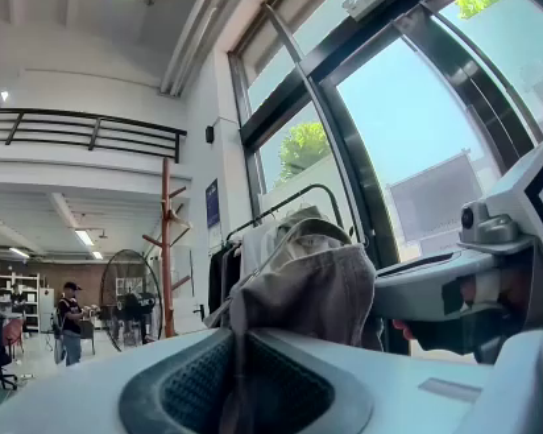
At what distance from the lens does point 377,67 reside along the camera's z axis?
3.627ft

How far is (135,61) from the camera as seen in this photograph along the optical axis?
2774 millimetres

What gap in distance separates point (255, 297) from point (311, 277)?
0.113 feet

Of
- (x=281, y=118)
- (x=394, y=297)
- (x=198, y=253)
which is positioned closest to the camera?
(x=394, y=297)

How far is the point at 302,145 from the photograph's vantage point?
63.54 inches

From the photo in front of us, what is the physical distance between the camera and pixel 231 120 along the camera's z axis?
2.10m

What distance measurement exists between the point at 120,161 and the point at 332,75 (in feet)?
8.00

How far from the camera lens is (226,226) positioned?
1.67 m

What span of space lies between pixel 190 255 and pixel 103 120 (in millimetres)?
2465

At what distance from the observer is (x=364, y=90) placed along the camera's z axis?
1.18 meters

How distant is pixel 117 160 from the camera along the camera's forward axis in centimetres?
199.5

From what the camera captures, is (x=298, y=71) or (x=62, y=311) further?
(x=62, y=311)

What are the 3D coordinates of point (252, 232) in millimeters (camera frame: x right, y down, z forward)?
(-98, 82, 1025)

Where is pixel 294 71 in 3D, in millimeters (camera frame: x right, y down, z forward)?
(226, -1218, 1506)

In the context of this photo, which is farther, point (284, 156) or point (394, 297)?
point (284, 156)

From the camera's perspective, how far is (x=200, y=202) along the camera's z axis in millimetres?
2206

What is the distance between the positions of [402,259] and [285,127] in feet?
4.69

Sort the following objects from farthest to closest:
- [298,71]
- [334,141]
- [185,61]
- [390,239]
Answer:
[185,61]
[298,71]
[334,141]
[390,239]

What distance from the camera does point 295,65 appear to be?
59.03 inches

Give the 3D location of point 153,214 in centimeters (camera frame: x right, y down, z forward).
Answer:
(-227.4, -8.0, 343.6)

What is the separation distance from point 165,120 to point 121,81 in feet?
4.15

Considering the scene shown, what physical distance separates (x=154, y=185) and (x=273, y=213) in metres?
1.94

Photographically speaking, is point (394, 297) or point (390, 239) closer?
point (394, 297)
